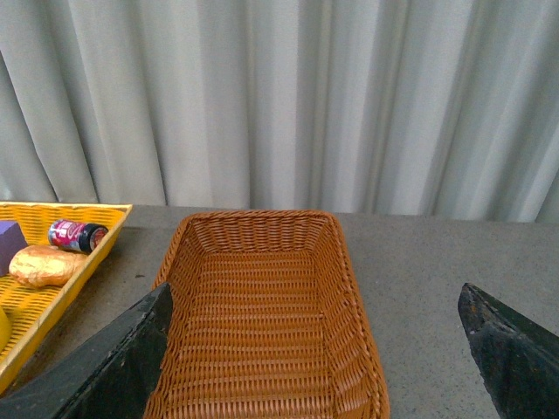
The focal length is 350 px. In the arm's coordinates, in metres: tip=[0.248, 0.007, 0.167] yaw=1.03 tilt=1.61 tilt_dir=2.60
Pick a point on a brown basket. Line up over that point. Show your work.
Brown basket: pixel (271, 338)
Going straight down, the gripper lands: below the picture
Gap right in the picture ~ -0.023 m
Gap up in the picture ~ 0.215 m
Picture right, in the arm's axes = (cos(yaw), sin(yaw)) = (cos(1.03), sin(1.03)) = (0.515, 0.857)
Picture up, in the arm's axes = (-sin(yaw), cos(yaw)) = (-0.857, 0.515)
Move = gap right * picture right + gap up * picture up = -0.023 * (0.515, 0.857) + 0.215 * (-0.857, 0.515) = (-0.196, 0.091) m
Goal = tip + move = (0.248, 0.007) + (-0.196, 0.091) = (0.052, 0.098) m
Length of the move = sqrt((-0.196)**2 + 0.091**2) = 0.216 m
Already lined up (within 0.02 m)? 0.216 >= 0.02, so no
